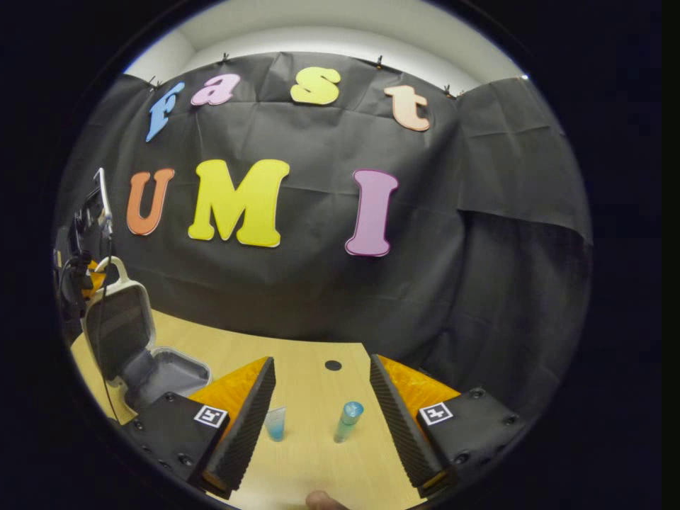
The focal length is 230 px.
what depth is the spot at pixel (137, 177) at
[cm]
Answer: I'd say 66.8 centimetres.
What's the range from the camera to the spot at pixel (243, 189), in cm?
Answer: Depth: 73.3 centimetres.
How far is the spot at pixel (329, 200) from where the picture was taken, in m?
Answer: Depth: 0.786 metres.
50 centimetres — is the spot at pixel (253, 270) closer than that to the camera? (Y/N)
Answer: N
